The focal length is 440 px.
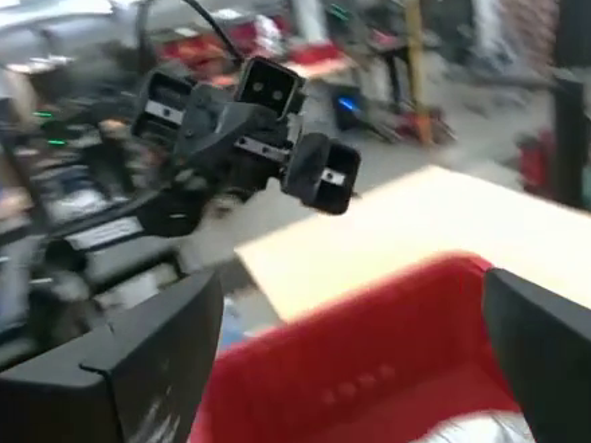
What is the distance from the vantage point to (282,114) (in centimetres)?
39.7

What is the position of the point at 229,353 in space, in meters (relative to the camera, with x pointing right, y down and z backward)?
(-0.087, 0.174, -0.579)

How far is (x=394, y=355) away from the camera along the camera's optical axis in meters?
0.643

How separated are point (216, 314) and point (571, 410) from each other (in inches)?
2.83

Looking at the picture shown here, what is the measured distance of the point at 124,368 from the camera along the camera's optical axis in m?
0.062

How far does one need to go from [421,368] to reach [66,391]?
0.682 metres

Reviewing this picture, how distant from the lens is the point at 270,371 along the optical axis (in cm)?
59.7

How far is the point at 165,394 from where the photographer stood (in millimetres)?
75

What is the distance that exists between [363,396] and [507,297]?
2.008 feet

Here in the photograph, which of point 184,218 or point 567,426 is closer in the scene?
point 567,426

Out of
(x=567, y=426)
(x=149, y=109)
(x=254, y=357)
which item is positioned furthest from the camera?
(x=254, y=357)

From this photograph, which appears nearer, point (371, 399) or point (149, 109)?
point (149, 109)

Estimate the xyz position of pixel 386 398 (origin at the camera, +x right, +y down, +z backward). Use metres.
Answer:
(0.139, 0.269, -0.659)

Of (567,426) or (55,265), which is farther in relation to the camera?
(55,265)

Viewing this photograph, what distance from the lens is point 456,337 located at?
2.173 ft

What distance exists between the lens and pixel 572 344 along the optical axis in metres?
0.071

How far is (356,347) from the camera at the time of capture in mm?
623

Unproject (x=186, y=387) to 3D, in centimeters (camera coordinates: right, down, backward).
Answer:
(-2.1, 3.1, -8.3)

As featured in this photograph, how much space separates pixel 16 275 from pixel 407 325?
4.422ft

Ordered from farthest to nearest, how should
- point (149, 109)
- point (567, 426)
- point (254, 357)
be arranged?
point (254, 357), point (149, 109), point (567, 426)

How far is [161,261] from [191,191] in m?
0.781

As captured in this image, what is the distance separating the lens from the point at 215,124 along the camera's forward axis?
13.69 inches
